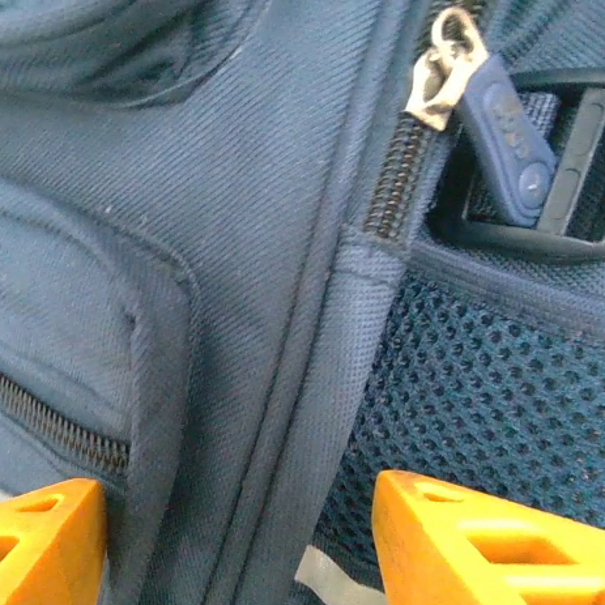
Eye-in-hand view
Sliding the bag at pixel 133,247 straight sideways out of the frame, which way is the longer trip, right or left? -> right
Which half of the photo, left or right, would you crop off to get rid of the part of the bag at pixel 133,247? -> left
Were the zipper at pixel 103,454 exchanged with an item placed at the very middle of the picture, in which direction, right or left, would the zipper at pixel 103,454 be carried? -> right
